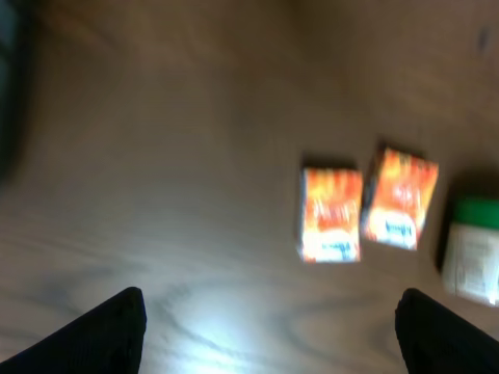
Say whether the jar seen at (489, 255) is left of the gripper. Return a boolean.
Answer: False
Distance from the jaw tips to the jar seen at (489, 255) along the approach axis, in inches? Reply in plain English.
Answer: The jar seen at (489, 255) is 6.0 in ahead.
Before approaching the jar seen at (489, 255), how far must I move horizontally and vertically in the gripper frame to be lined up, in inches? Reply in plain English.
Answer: It's 7.2 in right and 3.9 in down in the gripper's frame.
